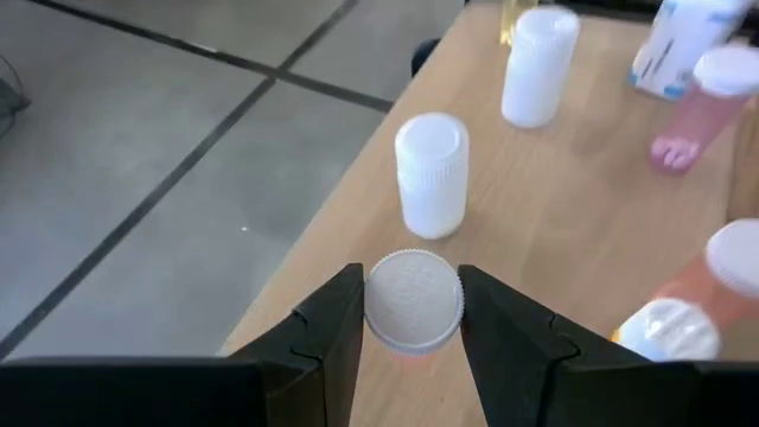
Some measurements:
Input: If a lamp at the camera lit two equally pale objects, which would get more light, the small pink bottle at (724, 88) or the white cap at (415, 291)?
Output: the white cap
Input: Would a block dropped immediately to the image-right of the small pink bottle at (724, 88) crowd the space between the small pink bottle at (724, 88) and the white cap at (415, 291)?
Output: no
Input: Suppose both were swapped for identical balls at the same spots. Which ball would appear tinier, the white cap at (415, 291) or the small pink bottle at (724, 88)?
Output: the small pink bottle
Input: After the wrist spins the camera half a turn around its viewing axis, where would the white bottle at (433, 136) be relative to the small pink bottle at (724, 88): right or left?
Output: right
